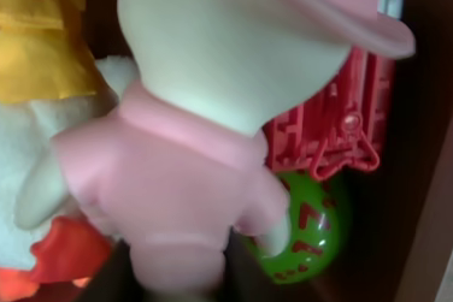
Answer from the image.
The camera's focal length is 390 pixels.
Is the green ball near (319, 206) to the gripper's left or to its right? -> right
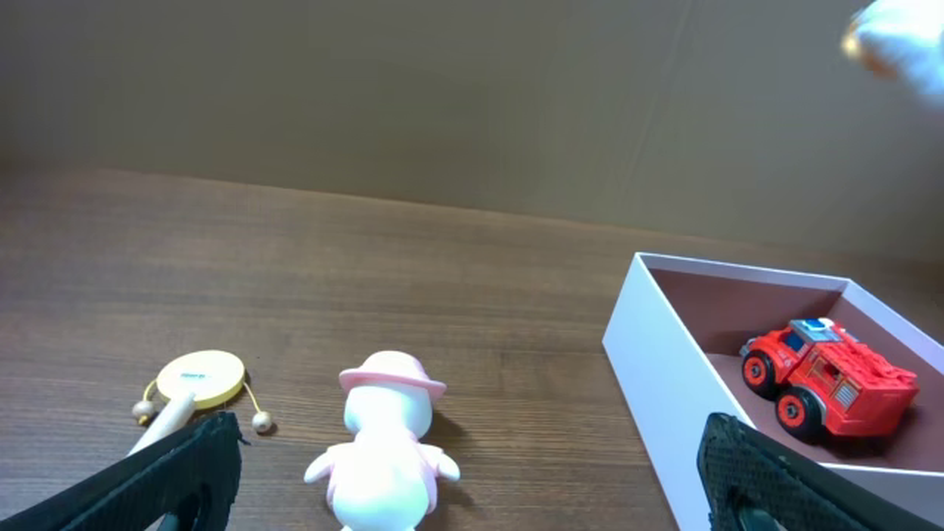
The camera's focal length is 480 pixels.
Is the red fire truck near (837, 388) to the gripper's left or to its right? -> right
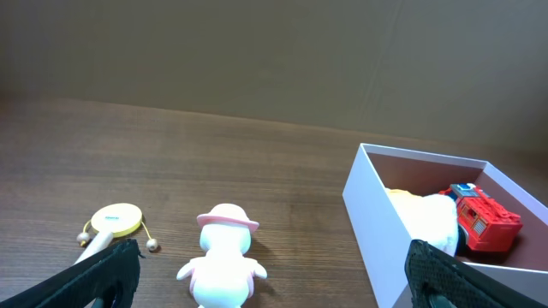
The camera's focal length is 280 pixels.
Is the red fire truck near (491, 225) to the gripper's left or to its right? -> right
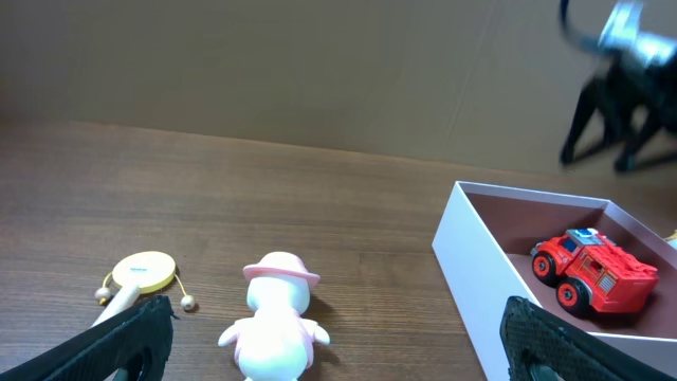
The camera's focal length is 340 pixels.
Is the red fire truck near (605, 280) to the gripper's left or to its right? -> right
